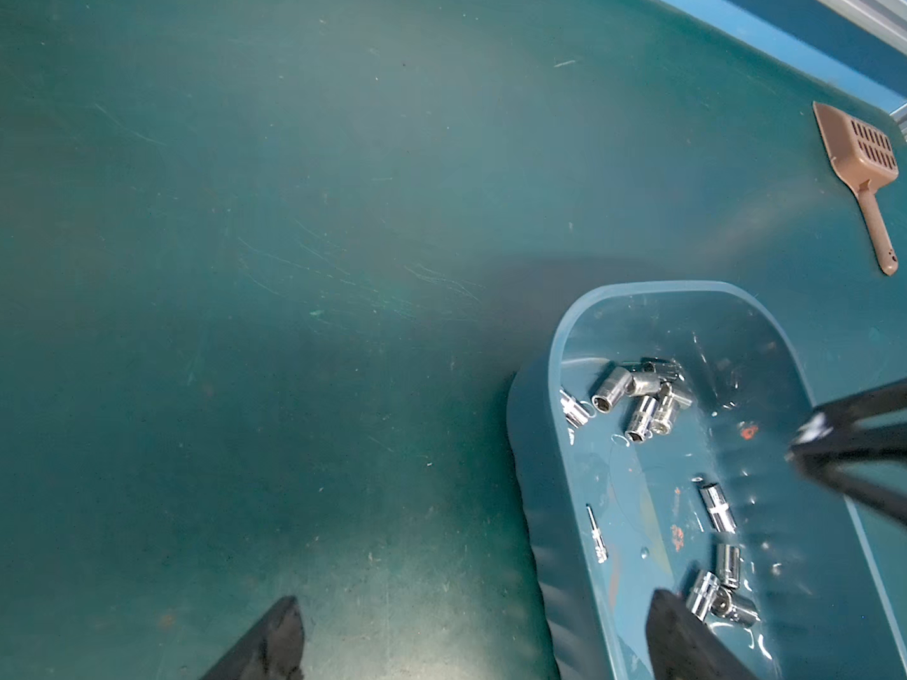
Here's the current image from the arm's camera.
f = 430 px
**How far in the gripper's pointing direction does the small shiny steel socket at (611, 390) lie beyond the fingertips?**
5.2 in.

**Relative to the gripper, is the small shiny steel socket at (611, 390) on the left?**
No.

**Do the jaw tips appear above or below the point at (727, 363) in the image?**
Below.

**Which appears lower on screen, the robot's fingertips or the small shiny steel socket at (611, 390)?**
The robot's fingertips.

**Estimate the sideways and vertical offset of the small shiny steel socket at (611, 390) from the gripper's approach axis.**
Right: 2.9 in, down: 1.6 in.

